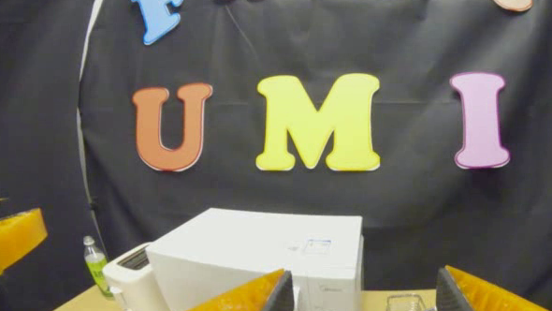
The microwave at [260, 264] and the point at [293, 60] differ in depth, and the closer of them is the microwave at [260, 264].
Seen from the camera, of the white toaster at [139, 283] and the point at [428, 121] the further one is the point at [428, 121].
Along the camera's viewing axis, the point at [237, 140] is 0.92 m out.
